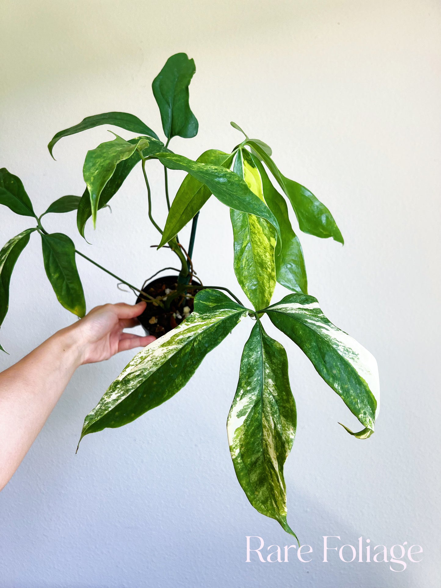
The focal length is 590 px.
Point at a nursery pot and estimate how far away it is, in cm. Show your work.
Position in the image: (170, 304)
Opposite edges: (145, 332), (192, 280)
Size in pixels = √((192 - 145)² + (332 - 280)²) = 70 px
True size ≈ 9.8 cm
Distance = focal length · true size / size in pixels = 590 · 9.8 / 70 = 82.6 cm
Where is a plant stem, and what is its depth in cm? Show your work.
Position in the image: (117, 277)
Opposite edges: (75, 250), (162, 306)
Size in pixels = √((162 - 75)² + (306 - 250)²) = 103 px
True size ≈ 13.2 cm
Distance = focal length · true size / size in pixels = 590 · 13.2 / 103 = 75.6 cm
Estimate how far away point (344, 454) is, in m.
1.008
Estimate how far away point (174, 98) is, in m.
0.699
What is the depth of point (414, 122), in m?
0.980
